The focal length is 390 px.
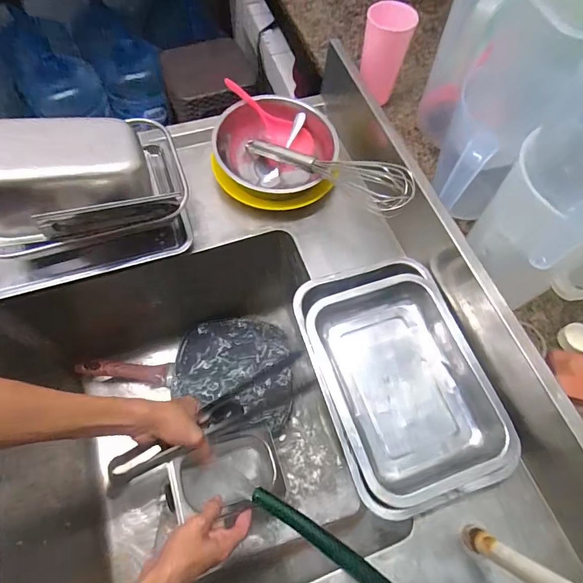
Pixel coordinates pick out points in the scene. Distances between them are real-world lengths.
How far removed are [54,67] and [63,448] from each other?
1.40 meters

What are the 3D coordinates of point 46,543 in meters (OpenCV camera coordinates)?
(-0.422, 0.434, 0.666)

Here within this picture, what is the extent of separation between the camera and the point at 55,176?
0.49m

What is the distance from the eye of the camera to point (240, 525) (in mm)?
544

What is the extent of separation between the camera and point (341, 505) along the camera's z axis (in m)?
0.71

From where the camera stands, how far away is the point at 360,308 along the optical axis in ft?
1.81

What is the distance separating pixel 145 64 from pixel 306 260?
1298 mm

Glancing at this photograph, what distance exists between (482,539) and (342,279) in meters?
0.34

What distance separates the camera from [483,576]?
42.3cm

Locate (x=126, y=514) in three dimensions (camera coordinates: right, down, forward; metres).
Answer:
(-0.299, 0.406, 0.702)

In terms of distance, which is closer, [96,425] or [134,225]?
[96,425]

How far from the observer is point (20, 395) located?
0.38 meters

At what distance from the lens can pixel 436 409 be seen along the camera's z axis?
51.6cm

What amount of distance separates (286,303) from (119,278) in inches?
14.17

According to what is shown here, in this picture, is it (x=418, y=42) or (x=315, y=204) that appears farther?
(x=418, y=42)

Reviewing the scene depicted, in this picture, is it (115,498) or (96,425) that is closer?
(96,425)

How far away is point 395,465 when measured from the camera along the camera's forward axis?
471mm

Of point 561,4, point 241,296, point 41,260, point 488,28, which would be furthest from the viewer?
point 241,296

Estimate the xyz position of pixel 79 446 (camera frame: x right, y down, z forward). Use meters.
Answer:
(-0.378, 0.277, 0.689)

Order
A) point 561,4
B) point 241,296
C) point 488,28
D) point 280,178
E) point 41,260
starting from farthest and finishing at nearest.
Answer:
point 241,296 → point 280,178 → point 41,260 → point 488,28 → point 561,4

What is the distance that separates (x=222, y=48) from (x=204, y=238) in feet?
3.54

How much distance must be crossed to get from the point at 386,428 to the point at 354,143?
0.59 m

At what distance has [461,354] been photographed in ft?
1.77
